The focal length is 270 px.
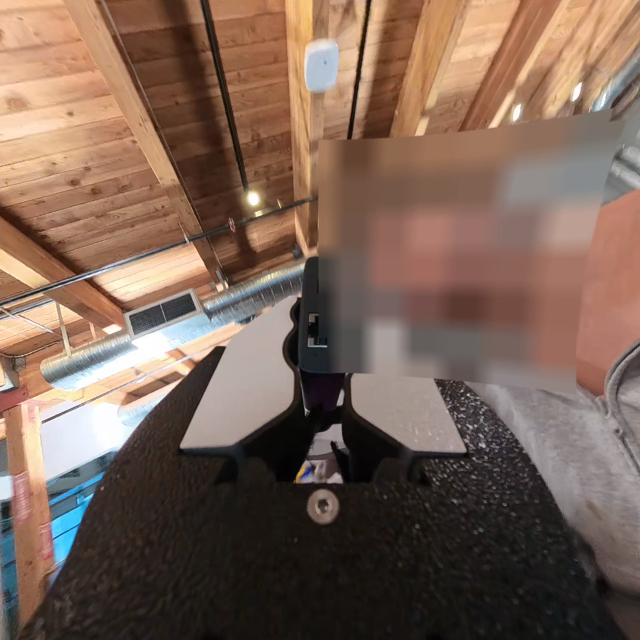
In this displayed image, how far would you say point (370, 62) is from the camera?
2.307 meters

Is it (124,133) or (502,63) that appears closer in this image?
(124,133)

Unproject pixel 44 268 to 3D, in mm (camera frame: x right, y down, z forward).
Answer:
(-2230, -416, 2171)

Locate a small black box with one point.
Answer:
(313, 332)

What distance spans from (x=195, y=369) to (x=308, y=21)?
2.415m

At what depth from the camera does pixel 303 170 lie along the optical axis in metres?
2.635

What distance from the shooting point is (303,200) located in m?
2.494

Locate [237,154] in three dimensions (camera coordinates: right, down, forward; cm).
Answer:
(-71.0, -143.1, 232.2)

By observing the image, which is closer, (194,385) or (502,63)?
(194,385)

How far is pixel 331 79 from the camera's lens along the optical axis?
190.3cm

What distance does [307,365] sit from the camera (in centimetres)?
9.5

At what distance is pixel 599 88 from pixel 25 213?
19.141ft

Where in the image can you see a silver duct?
(242, 294)

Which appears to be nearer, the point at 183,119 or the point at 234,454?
the point at 234,454

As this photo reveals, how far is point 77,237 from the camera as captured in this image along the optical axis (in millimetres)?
2356

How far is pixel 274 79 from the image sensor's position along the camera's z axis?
209.3 cm

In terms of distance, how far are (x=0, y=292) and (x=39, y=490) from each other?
6.392 feet

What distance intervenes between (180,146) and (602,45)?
4.326m

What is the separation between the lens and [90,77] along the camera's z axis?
1.632 m
